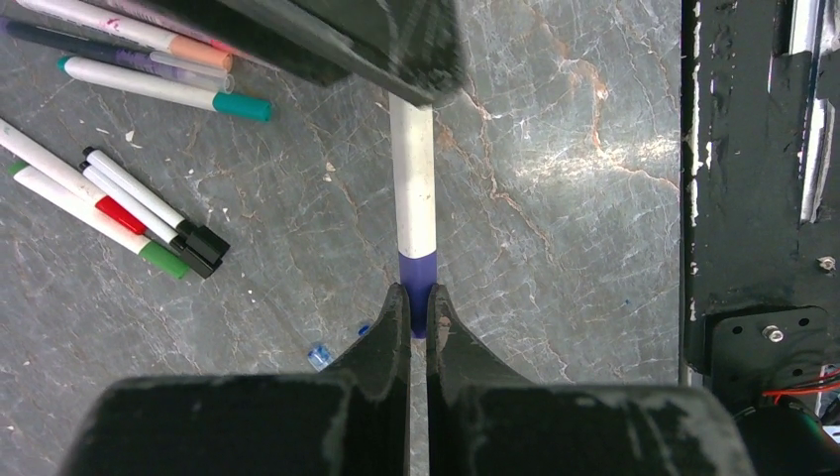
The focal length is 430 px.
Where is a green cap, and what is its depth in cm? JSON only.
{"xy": [153, 253], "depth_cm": 28.6}
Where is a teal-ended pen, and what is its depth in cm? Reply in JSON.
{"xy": [85, 69], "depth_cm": 24.5}
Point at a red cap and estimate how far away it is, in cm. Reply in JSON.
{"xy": [109, 207], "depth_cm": 27.7}
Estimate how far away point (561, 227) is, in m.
0.27
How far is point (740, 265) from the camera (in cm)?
27.1
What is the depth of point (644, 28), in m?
0.23
